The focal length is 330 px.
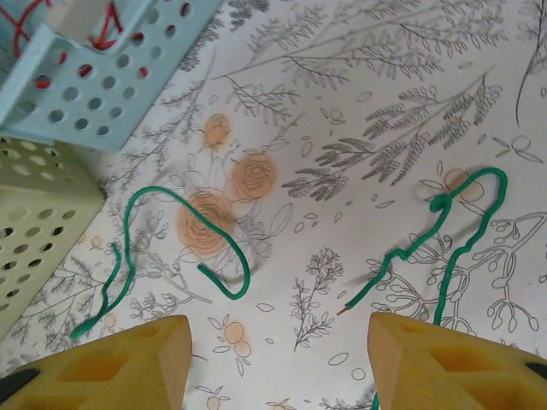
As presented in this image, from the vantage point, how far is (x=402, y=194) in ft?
0.526

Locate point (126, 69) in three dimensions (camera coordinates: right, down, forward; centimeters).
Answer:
(-8.5, -7.7, 18.9)

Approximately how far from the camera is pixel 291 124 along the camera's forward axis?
185mm

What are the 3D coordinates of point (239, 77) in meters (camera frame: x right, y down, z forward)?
(-0.022, -0.077, 0.201)

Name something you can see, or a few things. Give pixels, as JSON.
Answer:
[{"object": "green cable", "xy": [126, 243]}]

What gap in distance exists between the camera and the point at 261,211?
0.187m

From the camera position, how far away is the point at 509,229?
0.142 m

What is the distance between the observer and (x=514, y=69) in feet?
0.483

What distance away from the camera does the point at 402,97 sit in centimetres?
16.4

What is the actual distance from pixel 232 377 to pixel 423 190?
0.141m

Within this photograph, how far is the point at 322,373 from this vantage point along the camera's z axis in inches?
6.54

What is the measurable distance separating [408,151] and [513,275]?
0.070 meters

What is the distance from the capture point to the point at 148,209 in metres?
0.217

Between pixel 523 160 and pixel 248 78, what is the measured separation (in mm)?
147

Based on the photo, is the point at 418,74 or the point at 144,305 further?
the point at 144,305

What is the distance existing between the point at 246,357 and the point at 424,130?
150mm

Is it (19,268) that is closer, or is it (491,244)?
(491,244)

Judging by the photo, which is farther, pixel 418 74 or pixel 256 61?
pixel 256 61
